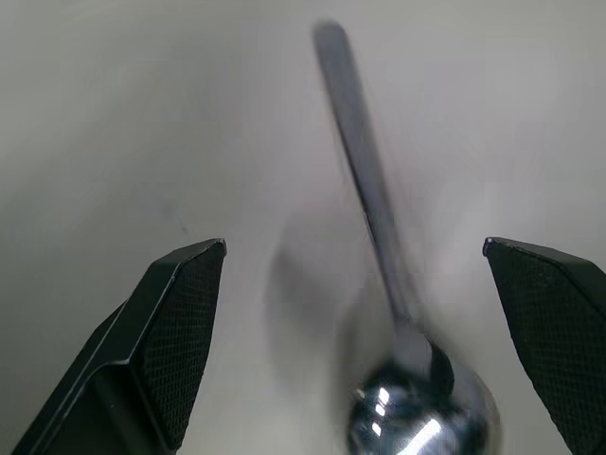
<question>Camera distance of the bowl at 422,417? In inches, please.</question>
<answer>~4 in.</answer>
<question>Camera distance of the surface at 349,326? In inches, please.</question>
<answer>~5 in.</answer>
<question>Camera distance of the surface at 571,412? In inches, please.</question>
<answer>~3 in.</answer>
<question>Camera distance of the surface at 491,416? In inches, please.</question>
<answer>~4 in.</answer>
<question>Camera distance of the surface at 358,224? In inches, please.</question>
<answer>~5 in.</answer>
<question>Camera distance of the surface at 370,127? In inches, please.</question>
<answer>~6 in.</answer>
